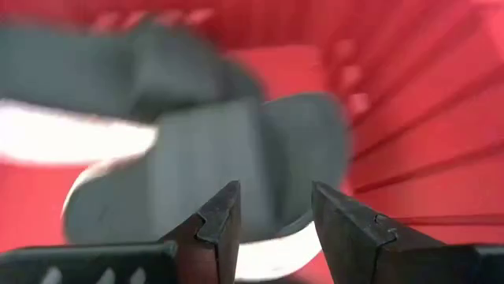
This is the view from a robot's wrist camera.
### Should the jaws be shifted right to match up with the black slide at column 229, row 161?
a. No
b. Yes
a

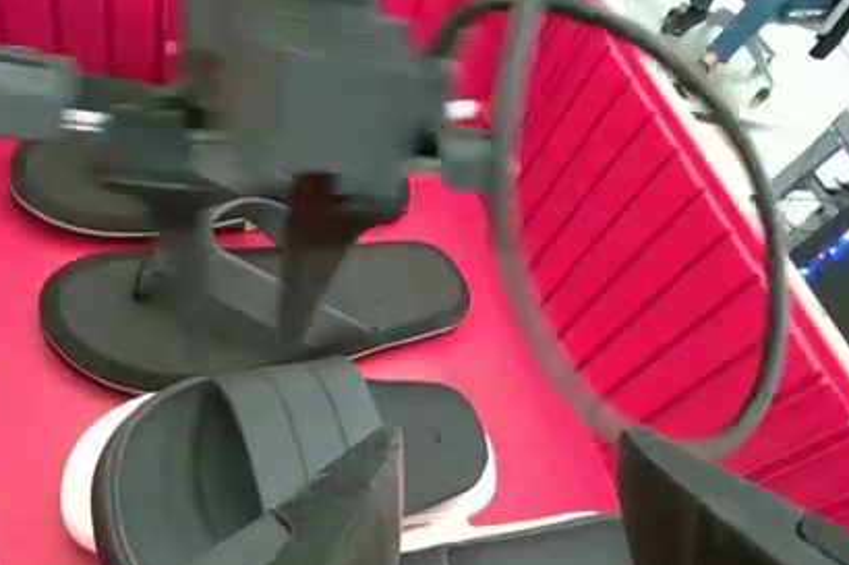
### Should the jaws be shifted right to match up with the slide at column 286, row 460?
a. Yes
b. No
b

